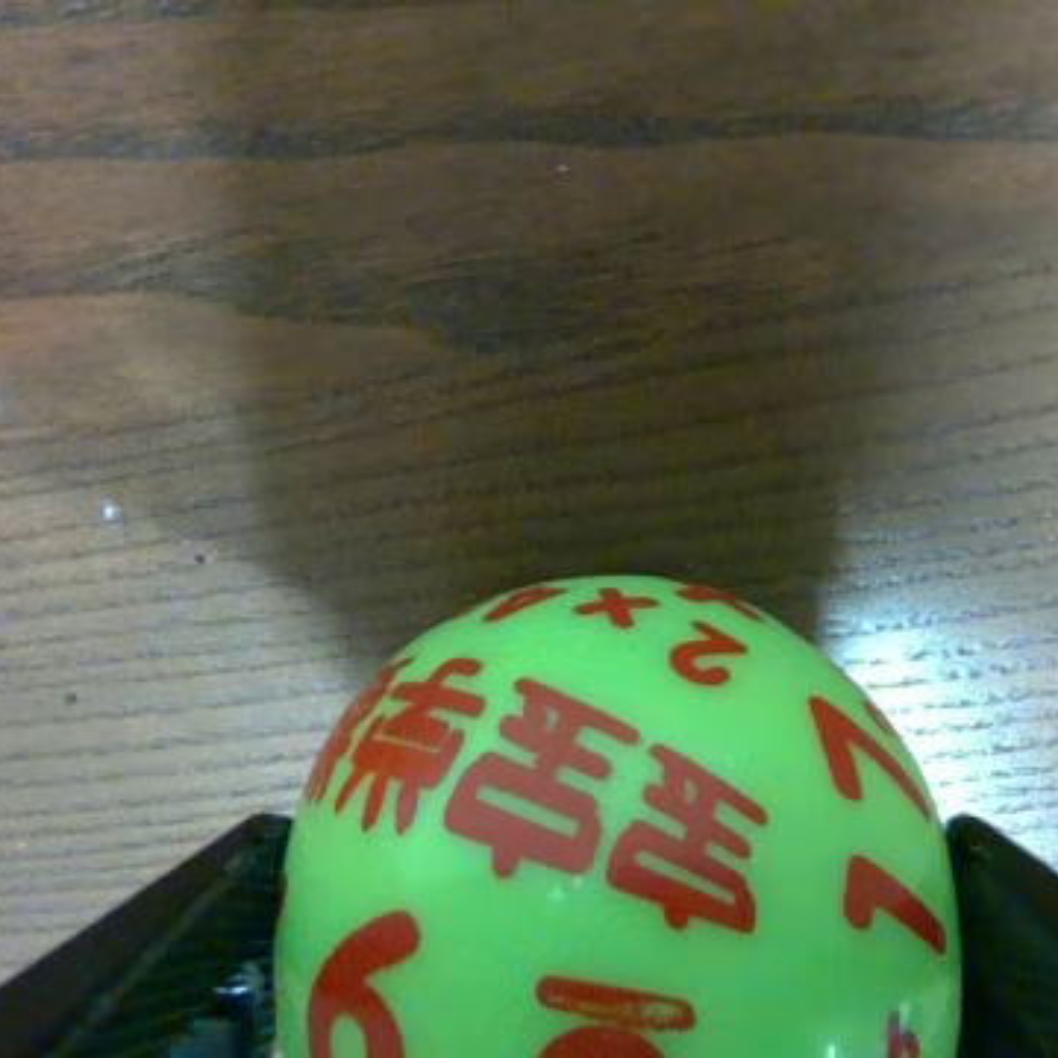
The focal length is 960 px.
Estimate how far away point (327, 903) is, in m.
0.073
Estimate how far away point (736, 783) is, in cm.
7.1
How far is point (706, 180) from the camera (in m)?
0.106
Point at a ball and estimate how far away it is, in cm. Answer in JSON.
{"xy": [624, 871], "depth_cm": 6.7}
